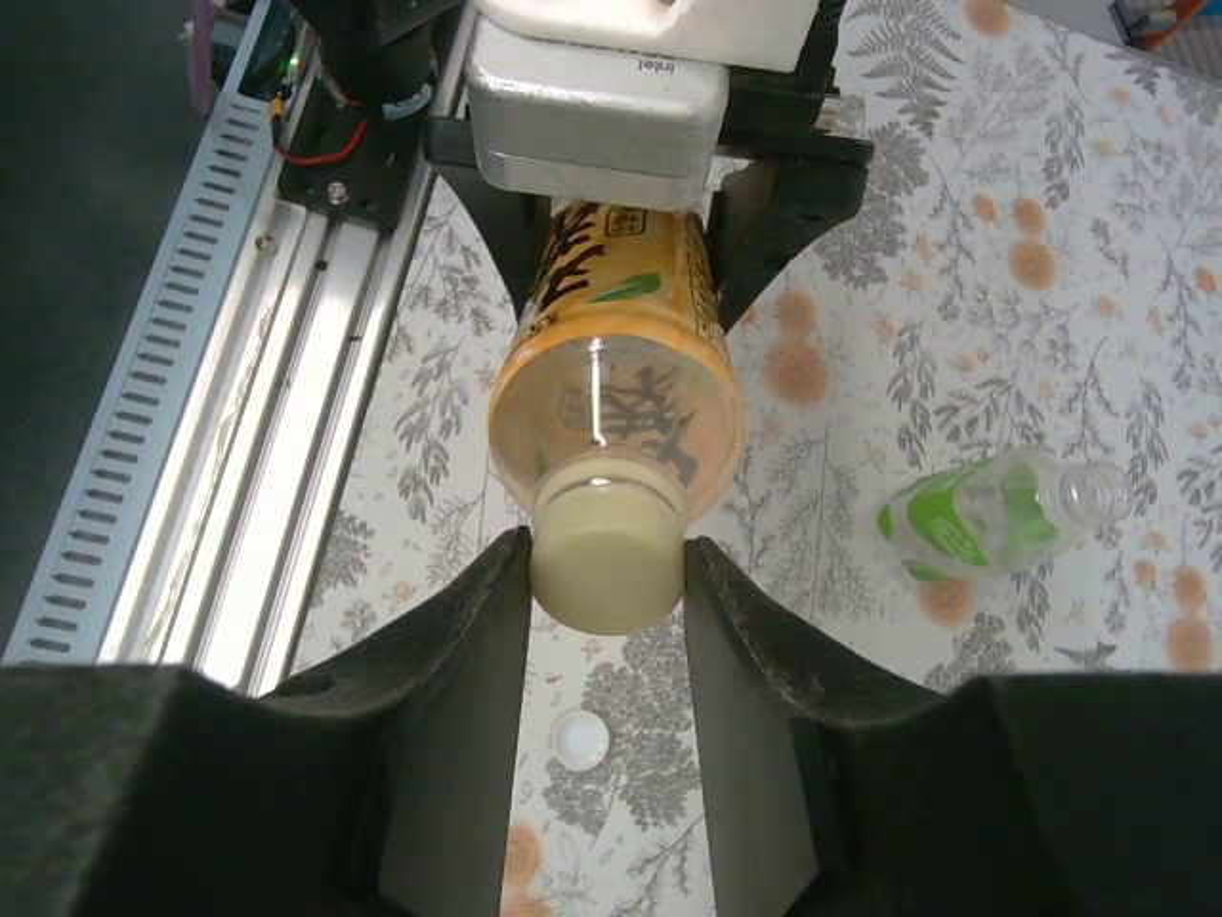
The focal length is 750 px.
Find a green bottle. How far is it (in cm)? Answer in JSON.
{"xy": [965, 520], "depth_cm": 38.8}
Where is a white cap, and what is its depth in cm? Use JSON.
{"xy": [577, 736], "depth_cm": 41.8}
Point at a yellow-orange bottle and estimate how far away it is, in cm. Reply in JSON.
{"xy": [611, 390], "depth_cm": 15.9}
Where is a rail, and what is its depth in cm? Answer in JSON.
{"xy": [210, 381], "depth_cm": 41.4}
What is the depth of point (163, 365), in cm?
41.1
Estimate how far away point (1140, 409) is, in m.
0.554
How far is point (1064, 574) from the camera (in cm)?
51.0
